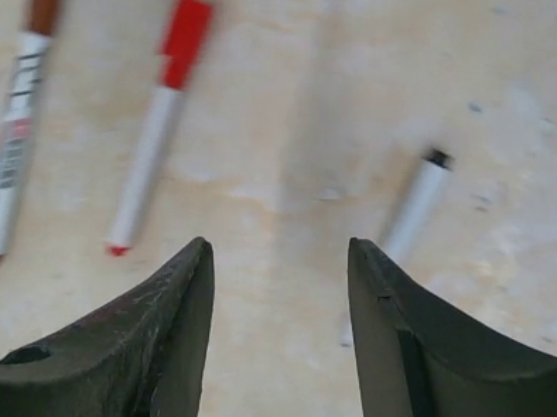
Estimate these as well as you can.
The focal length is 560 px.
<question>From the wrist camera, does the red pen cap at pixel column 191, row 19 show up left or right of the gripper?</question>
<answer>left</answer>
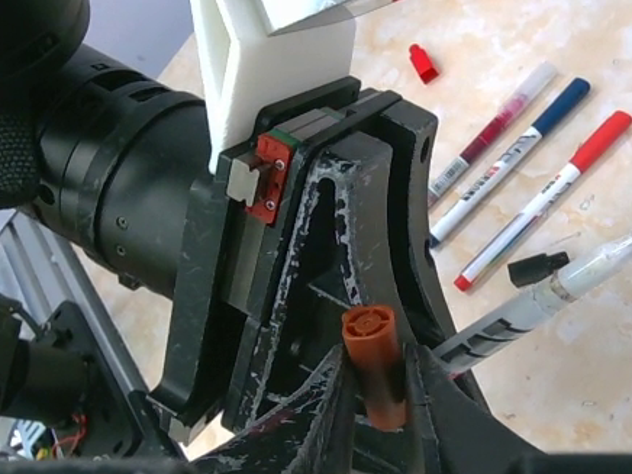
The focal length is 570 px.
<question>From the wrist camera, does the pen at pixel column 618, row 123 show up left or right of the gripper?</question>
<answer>right</answer>
